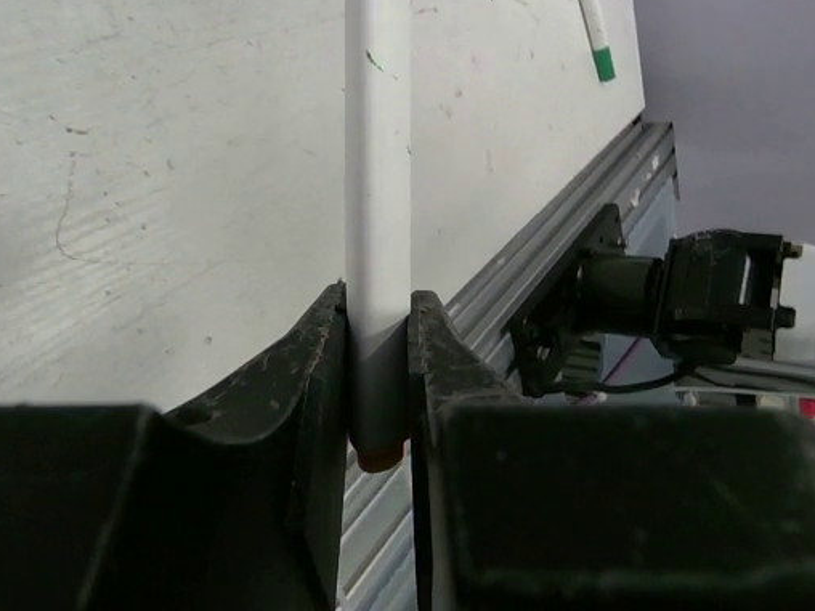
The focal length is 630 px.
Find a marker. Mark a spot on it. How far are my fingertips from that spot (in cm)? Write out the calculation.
Where the fingertips would meet: pixel (384, 303), depth ≈ 14.9 cm
Marker: pixel (377, 10), depth ≈ 12.0 cm
Ahead = object depth − fingertip depth = 12.0 − 14.9 = -2.9 cm
Right of the fingertips ≈ 0.0 cm
Down from the fingertips ≈ -5.9 cm
Total distance = √(ahead² + right² + down²) = √((-2.9)² + 0.0² + (-5.9)²) = 6.6 cm
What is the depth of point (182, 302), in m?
0.225
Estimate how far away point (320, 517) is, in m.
0.085
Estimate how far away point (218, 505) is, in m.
0.050
